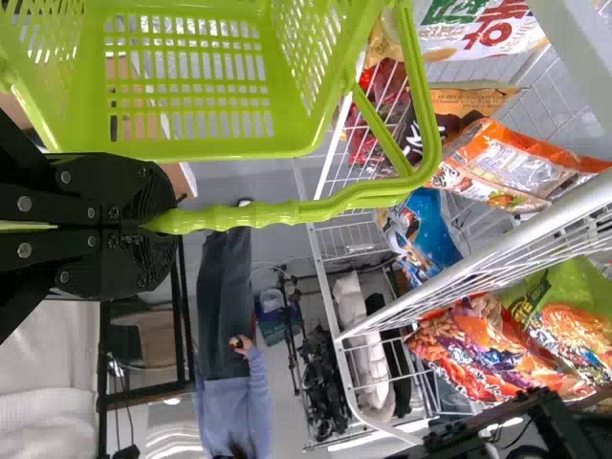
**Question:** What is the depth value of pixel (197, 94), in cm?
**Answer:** 35.9

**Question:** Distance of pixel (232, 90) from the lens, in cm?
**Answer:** 37.0

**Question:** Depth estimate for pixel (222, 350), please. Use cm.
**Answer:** 165.4

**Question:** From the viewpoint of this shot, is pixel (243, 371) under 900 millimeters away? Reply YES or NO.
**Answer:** NO.

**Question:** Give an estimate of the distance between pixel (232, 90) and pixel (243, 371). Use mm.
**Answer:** 1502

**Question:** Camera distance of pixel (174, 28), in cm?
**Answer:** 37.3

